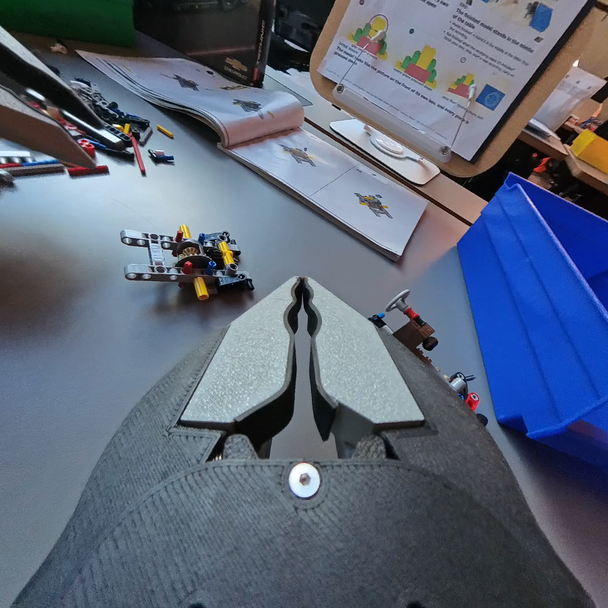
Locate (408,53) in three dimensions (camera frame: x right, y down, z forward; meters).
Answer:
(0.156, -0.375, 0.384)

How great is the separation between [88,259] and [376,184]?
0.382m

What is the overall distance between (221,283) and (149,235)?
0.060 m

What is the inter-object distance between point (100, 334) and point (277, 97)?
432 millimetres

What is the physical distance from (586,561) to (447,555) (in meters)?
0.243

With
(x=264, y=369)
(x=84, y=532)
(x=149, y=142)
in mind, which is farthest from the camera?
(x=149, y=142)

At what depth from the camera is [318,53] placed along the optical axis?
412 mm

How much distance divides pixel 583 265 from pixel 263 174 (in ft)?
1.497

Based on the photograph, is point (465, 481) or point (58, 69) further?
point (58, 69)

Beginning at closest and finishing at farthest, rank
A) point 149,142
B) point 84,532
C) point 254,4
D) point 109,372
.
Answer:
point 84,532, point 109,372, point 149,142, point 254,4

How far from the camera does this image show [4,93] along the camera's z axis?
137 mm

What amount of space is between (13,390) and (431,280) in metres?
0.356

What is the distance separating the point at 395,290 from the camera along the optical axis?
27.4 cm

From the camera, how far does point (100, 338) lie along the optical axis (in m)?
0.156

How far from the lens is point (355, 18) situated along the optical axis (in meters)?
0.388

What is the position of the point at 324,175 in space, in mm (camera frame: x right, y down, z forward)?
(29, -184, 367)

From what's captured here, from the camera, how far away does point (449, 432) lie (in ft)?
0.205

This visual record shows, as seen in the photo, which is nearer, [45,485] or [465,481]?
[465,481]

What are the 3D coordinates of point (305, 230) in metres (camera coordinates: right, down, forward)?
(0.001, -0.082, 0.287)

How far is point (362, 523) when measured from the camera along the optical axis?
4.4 cm

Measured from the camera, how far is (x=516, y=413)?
19.7 centimetres

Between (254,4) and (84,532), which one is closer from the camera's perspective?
(84,532)

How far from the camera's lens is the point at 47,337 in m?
0.147
